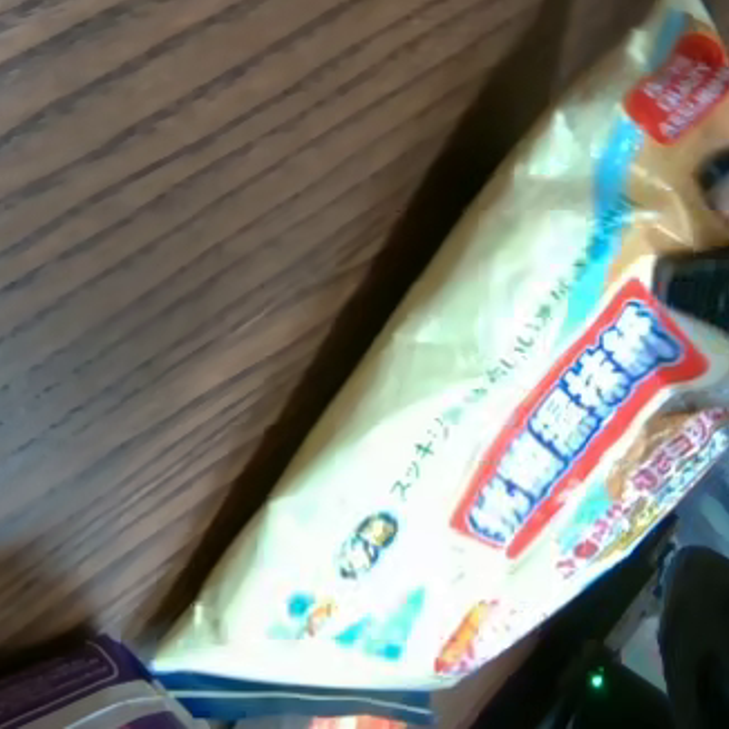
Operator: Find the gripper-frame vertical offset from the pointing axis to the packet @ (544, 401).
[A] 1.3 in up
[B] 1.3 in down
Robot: B
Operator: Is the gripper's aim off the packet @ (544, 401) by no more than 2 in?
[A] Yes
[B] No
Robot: B
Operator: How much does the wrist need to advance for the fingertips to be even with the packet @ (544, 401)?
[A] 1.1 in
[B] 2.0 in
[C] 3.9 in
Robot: C
